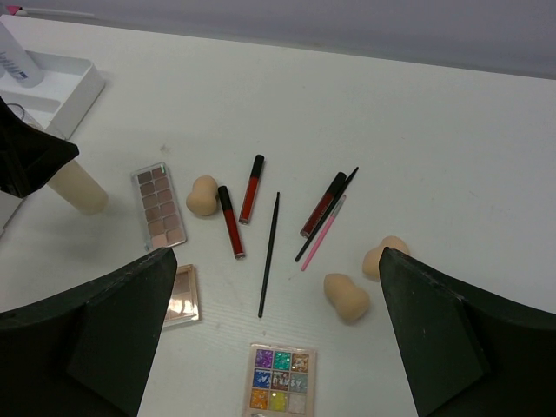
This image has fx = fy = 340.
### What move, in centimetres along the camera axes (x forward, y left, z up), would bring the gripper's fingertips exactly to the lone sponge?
(27.9, 9.0, 3.5)

